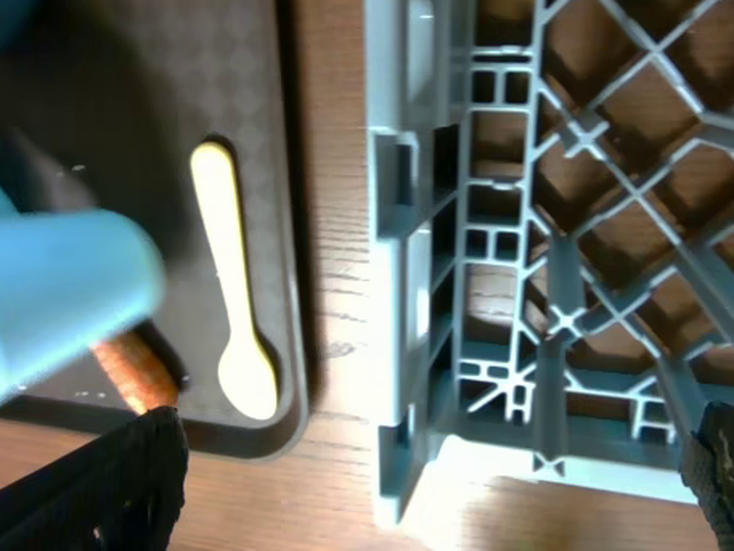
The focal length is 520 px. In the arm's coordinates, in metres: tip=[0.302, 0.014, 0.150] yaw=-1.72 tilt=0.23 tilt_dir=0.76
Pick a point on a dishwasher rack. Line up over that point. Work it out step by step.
Dishwasher rack: pixel (421, 294)
Where the gripper would land: (492, 247)
Gap right in the picture: about -0.020 m
Gap up in the picture: about -0.003 m
Picture right, in the arm's axes = (cos(yaw), sin(yaw)) = (cos(-1.72), sin(-1.72)) = (-0.149, -0.989)
Picture up, in the arm's axes = (-sin(yaw), cos(yaw)) = (0.989, -0.149)
Move = gap right * picture right + gap up * picture up = -0.020 * (-0.149, -0.989) + (-0.003) * (0.989, -0.149) = (0.000, 0.020) m
Goal = tip + move = (0.302, 0.014) + (0.000, 0.020) = (0.302, 0.034) m
Distance to move = sqrt(0.000^2 + 0.020^2) = 0.02000 m
Already lined up (within 0.02 m)? 0.02000 >= 0.02, so no
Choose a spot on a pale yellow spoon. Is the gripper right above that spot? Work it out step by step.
Pale yellow spoon: pixel (219, 248)
Where the gripper would land: (492, 247)
Gap right in the picture: about -0.141 m
Gap up in the picture: about -0.010 m
Picture right, in the arm's axes = (cos(yaw), sin(yaw)) = (cos(-1.72), sin(-1.72)) = (-0.149, -0.989)
Picture up, in the arm's axes = (-sin(yaw), cos(yaw)) = (0.989, -0.149)
Move = gap right * picture right + gap up * picture up = -0.141 * (-0.149, -0.989) + (-0.010) * (0.989, -0.149) = (0.011, 0.141) m
Goal = tip + move = (0.302, 0.014) + (0.011, 0.141) = (0.313, 0.155) m
Distance to move = sqrt(0.011^2 + 0.141^2) = 0.141 m
Lined up (within 0.02 m)? 0.141 >= 0.02, so no
